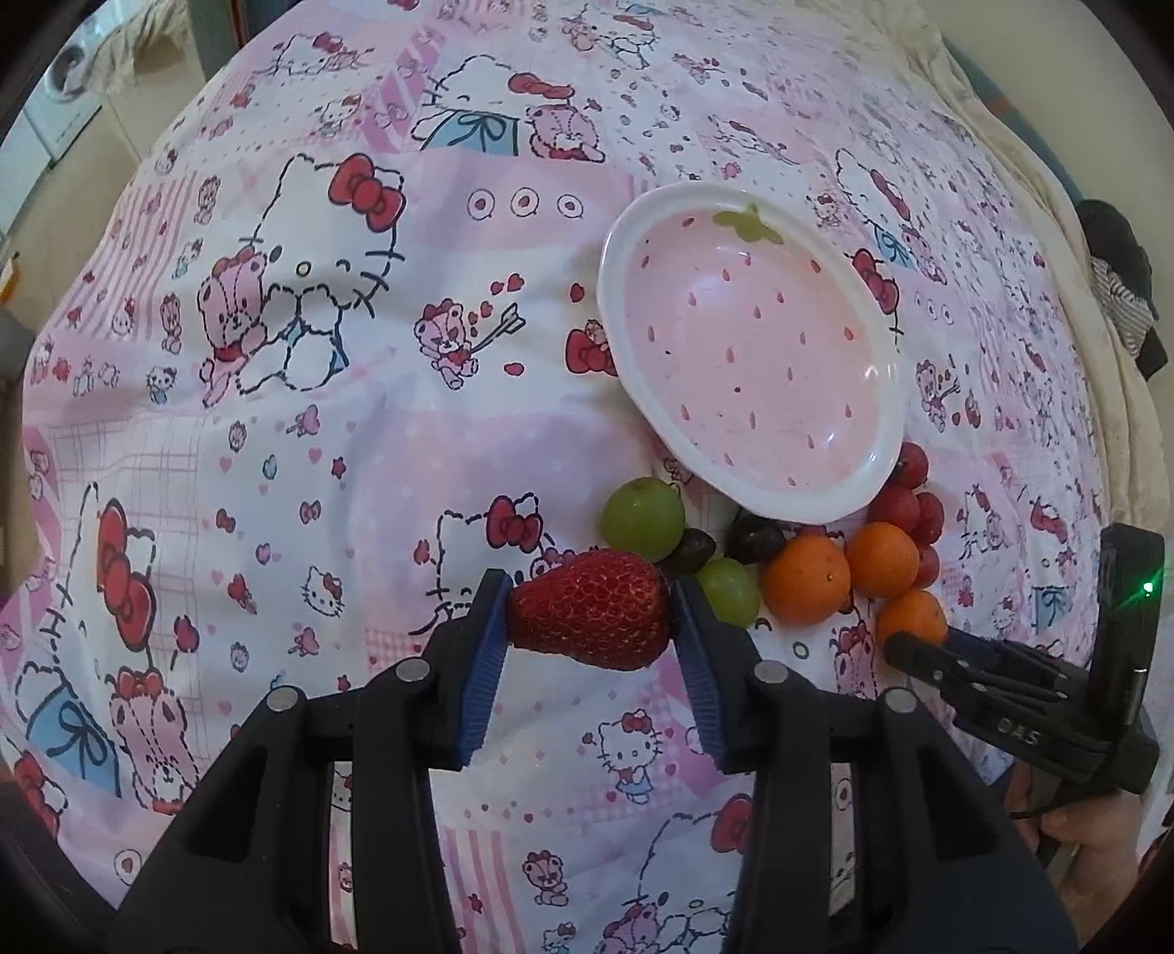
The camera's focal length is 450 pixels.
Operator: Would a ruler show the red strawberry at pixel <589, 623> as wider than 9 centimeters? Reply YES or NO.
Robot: NO.
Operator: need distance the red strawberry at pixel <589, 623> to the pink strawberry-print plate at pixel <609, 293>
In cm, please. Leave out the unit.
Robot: 14.1
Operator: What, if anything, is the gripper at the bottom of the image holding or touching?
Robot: The gripper is holding a red strawberry between its jaws.
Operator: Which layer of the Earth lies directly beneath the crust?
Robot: The mantle
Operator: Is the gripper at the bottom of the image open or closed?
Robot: Partly closed, around an object
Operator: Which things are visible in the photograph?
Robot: The photograph shows a strawberry, a pink plate with a white rim, green, red and dark grape-like fruits, small orange citrus-like fruits, a cartoon-print cloth, black grippers and part of a person's hand.
